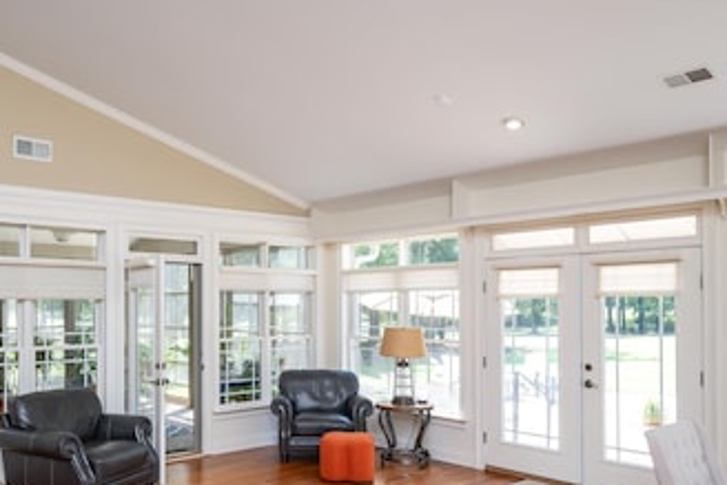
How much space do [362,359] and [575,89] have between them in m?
3.90

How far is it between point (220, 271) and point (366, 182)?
1.77 m

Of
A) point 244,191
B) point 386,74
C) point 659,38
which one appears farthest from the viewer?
point 244,191

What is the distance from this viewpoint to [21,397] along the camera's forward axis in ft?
15.9

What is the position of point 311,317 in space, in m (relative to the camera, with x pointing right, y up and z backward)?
(-0.65, -0.91, -7.72)

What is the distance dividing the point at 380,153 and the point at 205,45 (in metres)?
2.03

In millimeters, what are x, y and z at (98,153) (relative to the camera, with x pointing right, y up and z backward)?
(-2470, 819, -5885)

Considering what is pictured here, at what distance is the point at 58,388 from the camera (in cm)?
536

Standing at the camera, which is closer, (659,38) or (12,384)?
(659,38)

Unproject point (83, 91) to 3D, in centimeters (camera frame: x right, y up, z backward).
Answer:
(-254, 135, -576)

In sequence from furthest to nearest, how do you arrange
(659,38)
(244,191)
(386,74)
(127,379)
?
1. (244,191)
2. (127,379)
3. (386,74)
4. (659,38)

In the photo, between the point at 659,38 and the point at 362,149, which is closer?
the point at 659,38

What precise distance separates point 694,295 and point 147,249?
469 cm

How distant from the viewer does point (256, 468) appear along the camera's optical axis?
19.6 ft

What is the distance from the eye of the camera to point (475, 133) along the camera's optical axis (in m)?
5.56

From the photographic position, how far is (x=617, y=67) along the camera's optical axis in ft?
14.6

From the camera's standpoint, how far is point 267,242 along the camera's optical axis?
23.9 feet

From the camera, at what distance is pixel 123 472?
15.5 feet

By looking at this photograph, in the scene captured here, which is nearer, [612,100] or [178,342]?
[612,100]

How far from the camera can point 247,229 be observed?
7.11m

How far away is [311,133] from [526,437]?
337cm

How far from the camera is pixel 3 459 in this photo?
4965 mm

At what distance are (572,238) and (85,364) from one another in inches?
177
